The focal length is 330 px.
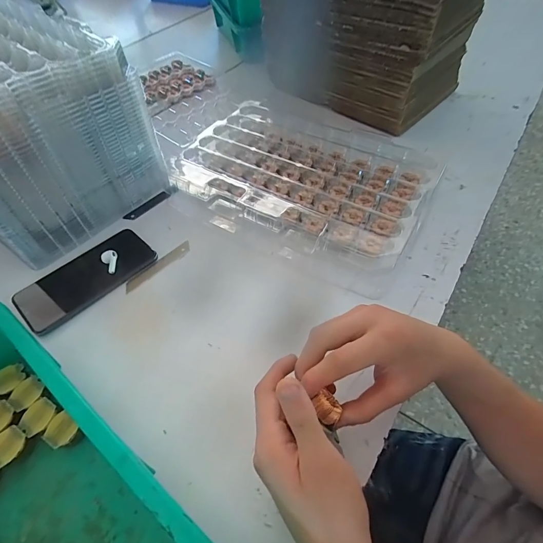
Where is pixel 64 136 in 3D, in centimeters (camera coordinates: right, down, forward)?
(-23.8, -15.5, 38.3)

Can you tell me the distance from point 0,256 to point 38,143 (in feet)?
0.594

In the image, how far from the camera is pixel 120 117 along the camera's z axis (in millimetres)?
420

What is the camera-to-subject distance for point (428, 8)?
425mm

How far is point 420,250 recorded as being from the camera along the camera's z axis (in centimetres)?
43.3

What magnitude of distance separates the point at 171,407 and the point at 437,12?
55.0 centimetres

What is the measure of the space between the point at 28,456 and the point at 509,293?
1.406 m

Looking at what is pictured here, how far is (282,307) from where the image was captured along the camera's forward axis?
40.0 centimetres

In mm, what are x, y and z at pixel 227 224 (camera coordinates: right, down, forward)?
(-61, -65, 458)

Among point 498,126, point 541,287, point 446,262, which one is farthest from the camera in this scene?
point 541,287

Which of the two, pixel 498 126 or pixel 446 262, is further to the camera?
pixel 498 126

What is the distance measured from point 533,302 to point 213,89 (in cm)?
125.2

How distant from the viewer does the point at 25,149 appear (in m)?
0.350

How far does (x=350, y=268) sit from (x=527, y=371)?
996mm

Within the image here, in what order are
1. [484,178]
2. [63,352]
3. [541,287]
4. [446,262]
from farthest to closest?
[541,287] → [484,178] → [446,262] → [63,352]

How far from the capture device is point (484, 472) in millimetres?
380

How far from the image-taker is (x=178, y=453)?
0.980 ft

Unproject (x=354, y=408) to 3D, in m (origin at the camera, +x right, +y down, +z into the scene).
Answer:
(0.062, 0.102, 0.249)

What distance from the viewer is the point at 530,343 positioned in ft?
3.579

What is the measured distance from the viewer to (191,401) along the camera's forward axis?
0.328 metres

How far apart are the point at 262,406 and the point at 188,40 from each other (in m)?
1.288

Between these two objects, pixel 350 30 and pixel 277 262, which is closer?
pixel 277 262

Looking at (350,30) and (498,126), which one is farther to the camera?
(498,126)
